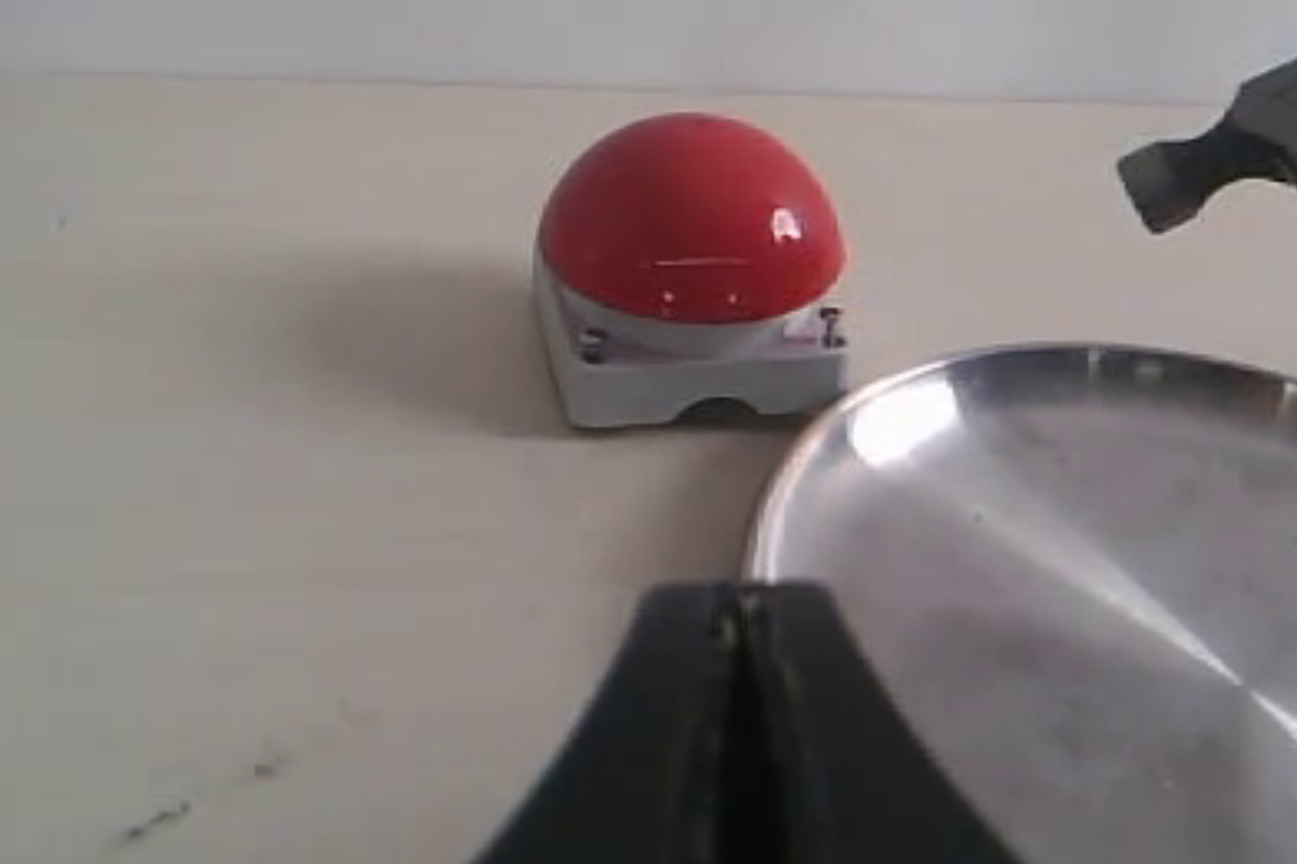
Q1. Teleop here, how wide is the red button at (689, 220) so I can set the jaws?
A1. Something like 94 millimetres.

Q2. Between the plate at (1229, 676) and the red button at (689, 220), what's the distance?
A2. Estimated: 186 millimetres.

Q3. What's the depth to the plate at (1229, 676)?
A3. Approximately 412 millimetres.

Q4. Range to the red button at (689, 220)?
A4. Roughly 461 millimetres.

